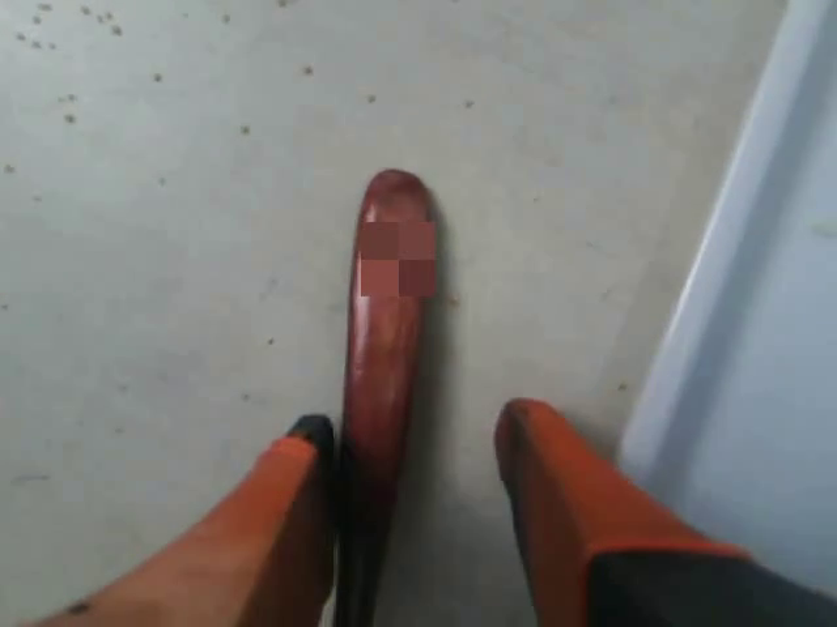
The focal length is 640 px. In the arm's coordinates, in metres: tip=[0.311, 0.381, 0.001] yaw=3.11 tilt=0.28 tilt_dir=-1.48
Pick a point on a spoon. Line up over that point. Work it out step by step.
Spoon: at (389, 333)
Where the gripper would land: (425, 456)
Gap right in the image ≈ -0.007 m
Gap up in the image ≈ 0.026 m
Image right, in the arm's axes = (cos(yaw), sin(yaw)) = (cos(3.11), sin(3.11)) = (-1.000, 0.032)
Image up, in the arm's axes = (-sin(yaw), cos(yaw)) = (-0.032, -1.000)
Move = gap right × image right + gap up × image up = -0.007 × (-1.000, 0.032) + 0.026 × (-0.032, -1.000) = (0.006, -0.026) m
Goal = tip + move = (0.311, 0.381) + (0.006, -0.026) = (0.317, 0.355) m
Length of the move = √(0.006² + (-0.026)²) = 0.027 m
Lined up before the move (within 0.02 m)? 0.027 ≥ 0.02, so no
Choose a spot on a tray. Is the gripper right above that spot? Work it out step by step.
Tray: at (739, 294)
Where the gripper would land: (425, 456)
Gap right in the image ≈ 0.057 m
Gap up in the image ≈ 0.034 m
Image right, in the arm's axes = (cos(yaw), sin(yaw)) = (cos(3.11), sin(3.11)) = (-1.000, 0.032)
Image up, in the arm's axes = (-sin(yaw), cos(yaw)) = (-0.032, -1.000)
Move = gap right × image right + gap up × image up = 0.057 × (-1.000, 0.032) + 0.034 × (-0.032, -1.000) = (-0.058, -0.032) m
Goal = tip + move = (0.311, 0.381) + (-0.058, -0.032) = (0.253, 0.349) m
Length of the move = √((-0.058)² + (-0.032)²) = 0.066 m
Lined up (within 0.02 m)? 0.066 ≥ 0.02, so no
